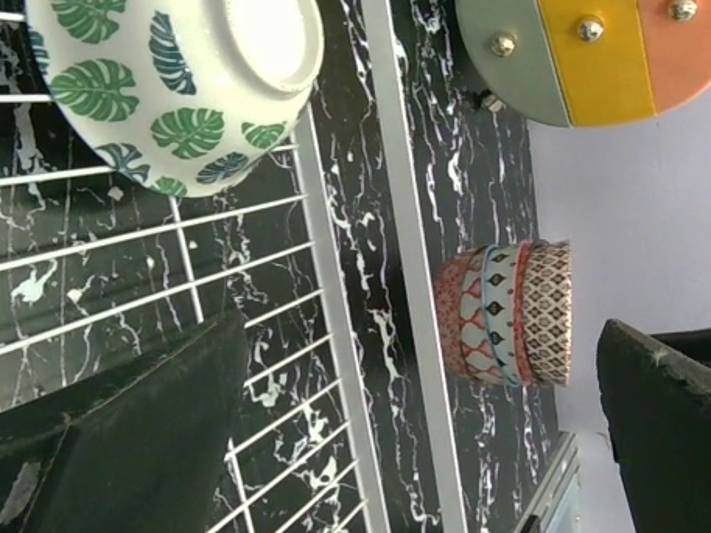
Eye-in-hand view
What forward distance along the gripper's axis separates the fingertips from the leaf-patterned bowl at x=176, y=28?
4 in from the fingertips.
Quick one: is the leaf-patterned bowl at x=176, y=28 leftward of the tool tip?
yes
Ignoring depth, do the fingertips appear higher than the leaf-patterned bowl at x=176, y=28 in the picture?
No.
